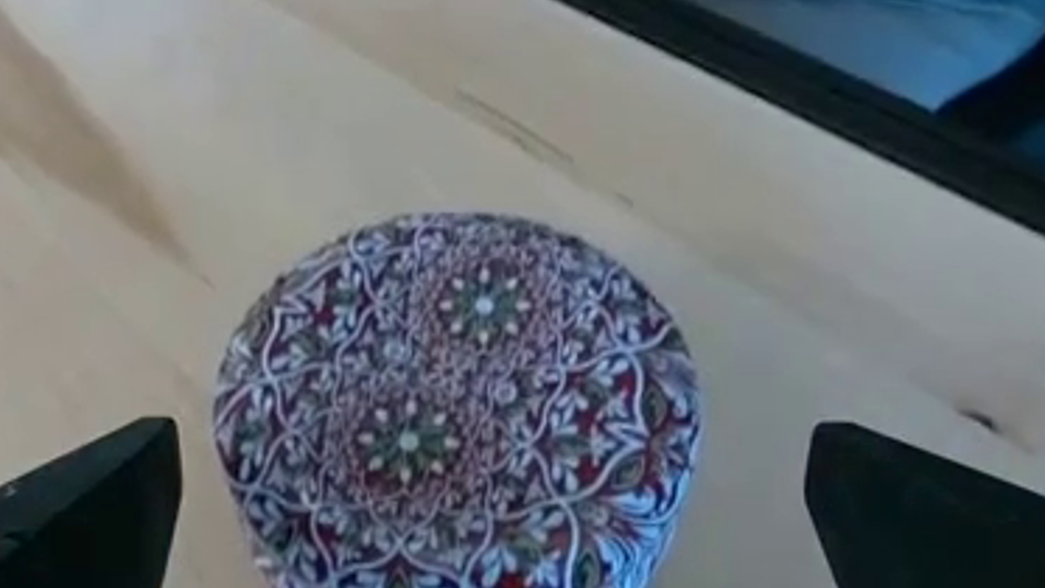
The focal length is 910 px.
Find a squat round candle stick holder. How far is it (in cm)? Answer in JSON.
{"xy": [460, 407], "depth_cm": 13.4}
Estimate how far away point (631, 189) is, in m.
0.216
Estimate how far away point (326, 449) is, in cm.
13.0
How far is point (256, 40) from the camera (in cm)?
25.8
